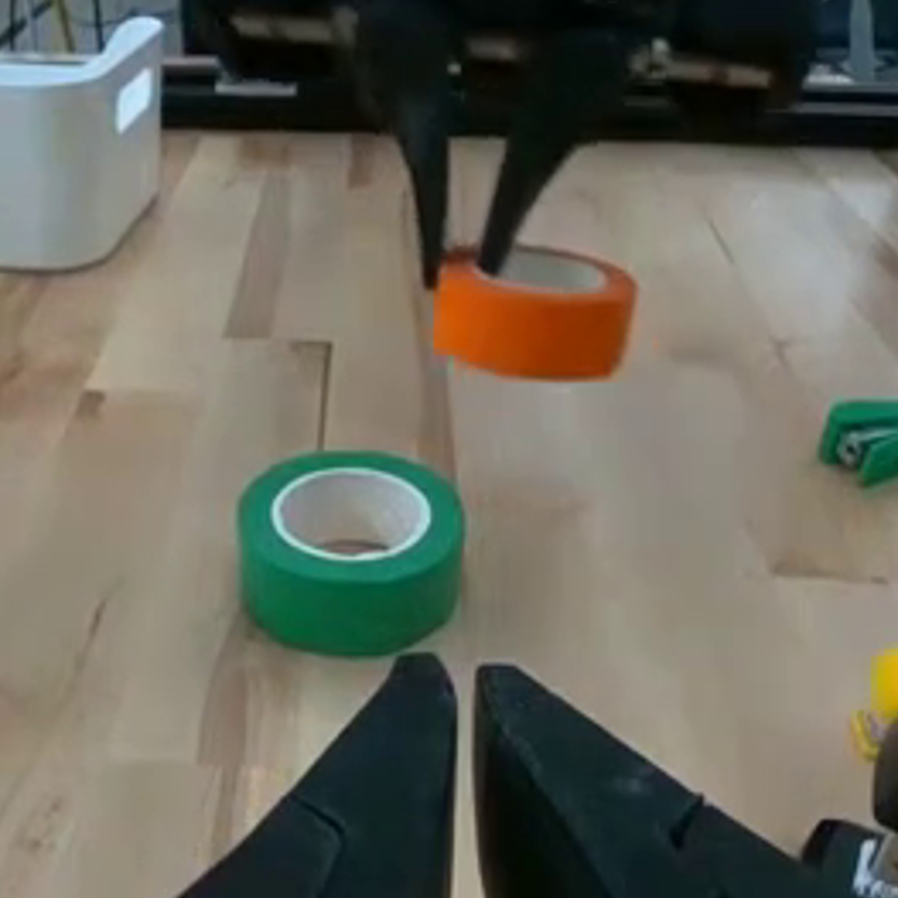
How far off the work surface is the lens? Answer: 19.4 cm
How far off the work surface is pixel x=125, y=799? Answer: 0.0 cm
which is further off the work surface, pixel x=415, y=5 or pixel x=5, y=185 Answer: pixel x=415, y=5
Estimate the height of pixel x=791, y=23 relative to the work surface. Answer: 13.3 cm
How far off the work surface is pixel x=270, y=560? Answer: 2.3 cm
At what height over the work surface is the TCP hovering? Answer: 11.6 cm
